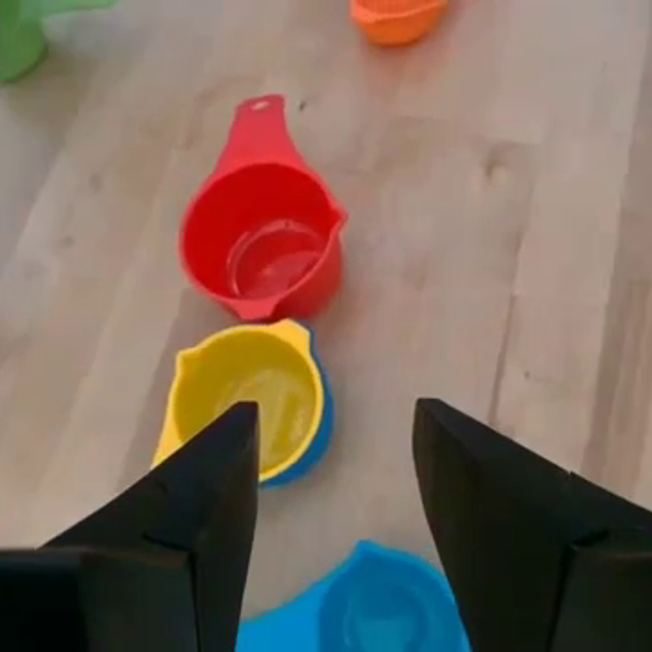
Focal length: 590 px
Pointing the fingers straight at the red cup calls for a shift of 24 mm left and 1 mm up.
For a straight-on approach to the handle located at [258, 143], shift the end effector 27 mm left and 42 mm up.
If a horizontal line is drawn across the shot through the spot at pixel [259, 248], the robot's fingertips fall below it.
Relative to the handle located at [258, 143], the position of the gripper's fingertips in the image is lower.
